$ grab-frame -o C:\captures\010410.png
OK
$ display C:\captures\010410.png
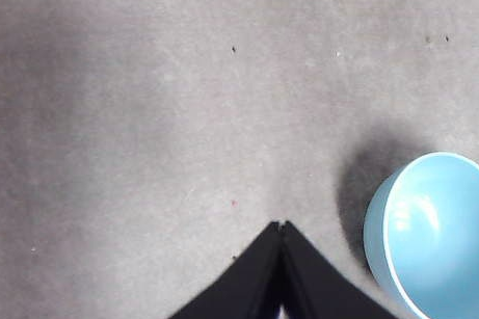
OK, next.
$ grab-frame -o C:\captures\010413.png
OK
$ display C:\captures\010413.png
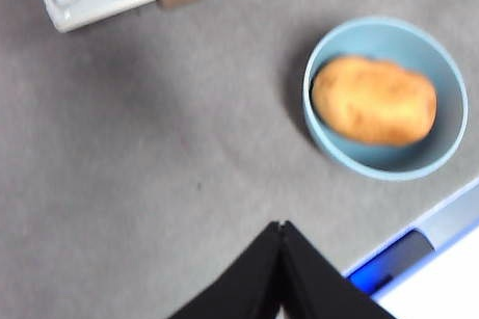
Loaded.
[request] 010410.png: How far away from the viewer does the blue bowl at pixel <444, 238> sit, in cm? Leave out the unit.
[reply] 37.4
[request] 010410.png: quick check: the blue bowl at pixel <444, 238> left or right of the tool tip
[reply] right
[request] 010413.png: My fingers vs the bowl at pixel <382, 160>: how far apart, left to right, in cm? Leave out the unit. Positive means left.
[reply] -7.6
